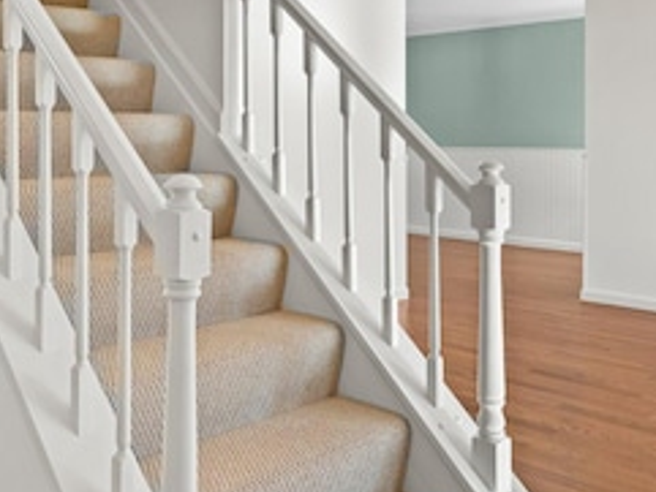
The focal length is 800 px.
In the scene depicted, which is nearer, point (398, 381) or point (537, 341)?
point (398, 381)

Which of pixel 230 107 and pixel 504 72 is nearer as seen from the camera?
pixel 230 107

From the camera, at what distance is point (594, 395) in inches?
150

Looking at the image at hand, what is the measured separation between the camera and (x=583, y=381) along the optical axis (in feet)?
13.2

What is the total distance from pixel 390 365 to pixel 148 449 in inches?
30.2

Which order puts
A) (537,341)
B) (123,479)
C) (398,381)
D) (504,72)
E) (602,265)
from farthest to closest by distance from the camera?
(504,72) > (602,265) > (537,341) > (398,381) > (123,479)

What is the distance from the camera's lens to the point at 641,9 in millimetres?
5468

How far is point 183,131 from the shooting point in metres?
2.75

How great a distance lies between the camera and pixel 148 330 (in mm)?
2148

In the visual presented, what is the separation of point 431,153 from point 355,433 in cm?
78

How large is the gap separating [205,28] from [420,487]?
1.64 meters

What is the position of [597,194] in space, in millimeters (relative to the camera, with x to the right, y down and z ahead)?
(1773, -389, 5783)

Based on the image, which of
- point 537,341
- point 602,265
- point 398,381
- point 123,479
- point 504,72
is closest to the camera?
point 123,479

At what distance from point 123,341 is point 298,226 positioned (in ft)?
3.79

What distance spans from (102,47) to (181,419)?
2.00 m

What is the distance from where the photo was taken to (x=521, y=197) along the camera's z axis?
8769 millimetres

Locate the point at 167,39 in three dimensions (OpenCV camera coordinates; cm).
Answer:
(-62, -79, 291)

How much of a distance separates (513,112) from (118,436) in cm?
773

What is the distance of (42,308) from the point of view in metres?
1.74

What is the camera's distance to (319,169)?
4.83m

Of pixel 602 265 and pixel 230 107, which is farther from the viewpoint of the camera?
pixel 602 265

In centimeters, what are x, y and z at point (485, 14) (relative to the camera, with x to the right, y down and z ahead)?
(154, -235, 813)

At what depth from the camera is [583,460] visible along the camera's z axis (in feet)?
10.2
